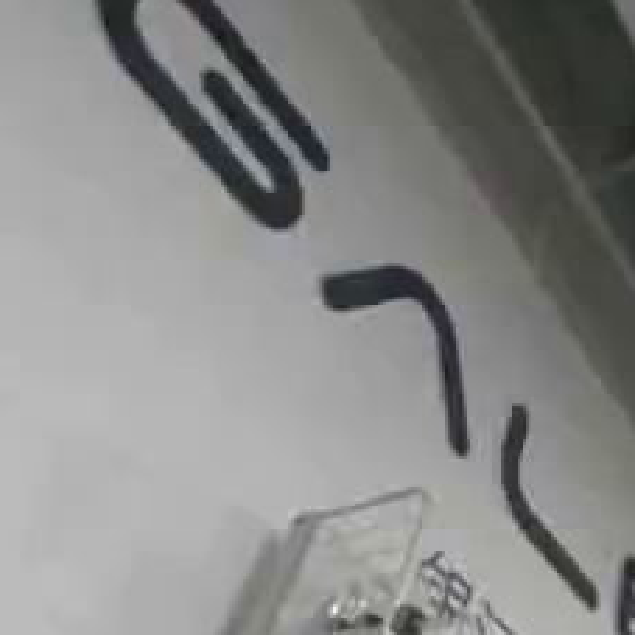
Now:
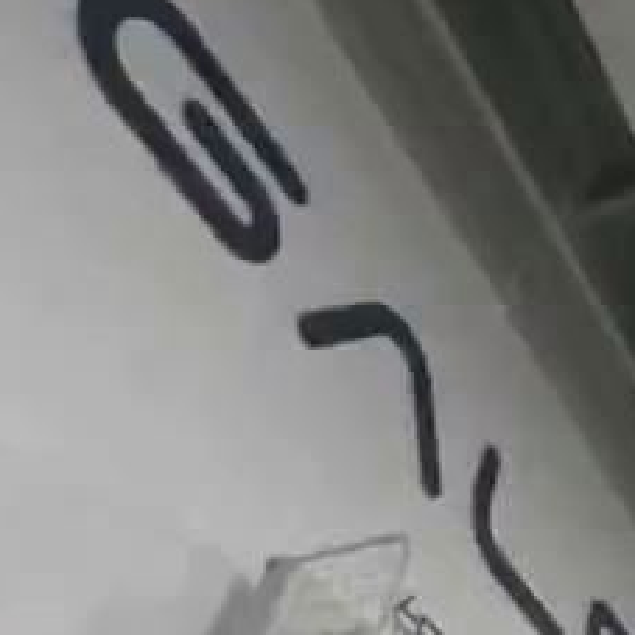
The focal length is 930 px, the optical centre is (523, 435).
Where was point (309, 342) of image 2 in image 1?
[334, 307]
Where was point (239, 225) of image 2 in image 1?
[262, 192]
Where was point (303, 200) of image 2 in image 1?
[325, 165]
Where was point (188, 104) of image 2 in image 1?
[209, 76]
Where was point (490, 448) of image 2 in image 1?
[518, 408]
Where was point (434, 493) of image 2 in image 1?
[462, 452]
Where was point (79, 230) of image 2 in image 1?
[104, 198]
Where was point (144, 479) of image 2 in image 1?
[175, 441]
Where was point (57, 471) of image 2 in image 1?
[90, 434]
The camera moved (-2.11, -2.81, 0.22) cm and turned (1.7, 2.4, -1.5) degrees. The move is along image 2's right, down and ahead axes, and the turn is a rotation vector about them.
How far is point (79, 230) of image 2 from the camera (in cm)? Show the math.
Match in image 1: (104, 198)
Lens distortion: small
Corrected for the turn = (104, 198) rotated by (-1.7, -2.4, 1.5) degrees = (66, 211)
Disparity in y = 211 - 230 = -19 px
Pixels from centre = 211 - 435 = -224 px
Depth = (focal length · move down - pixels from centre · move ahead) / disparity = (930 · (-2.81) - (-224) · 0.22) / (-19) = (-2613.3 - (-49.28)) / (-19) = -2564.02 / (-19) = 134.9 cm
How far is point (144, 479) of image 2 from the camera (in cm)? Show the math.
Match in image 1: (175, 441)
Lens distortion: small
Corrected for the turn = (175, 441) rotated by (-1.7, -2.4, 1.5) degrees = (129, 459)
Disparity in y = 459 - 479 = -20 px
Pixels from centre = 459 - 435 = 24 px
Depth = (focal length · move down - pixels from centre · move ahead) / disparity = (930 · (-2.81) - 24 · 0.22) / (-20) = (-2613.3 - 5.28) / (-20) = -2618.58 / (-20) = 130.9 cm
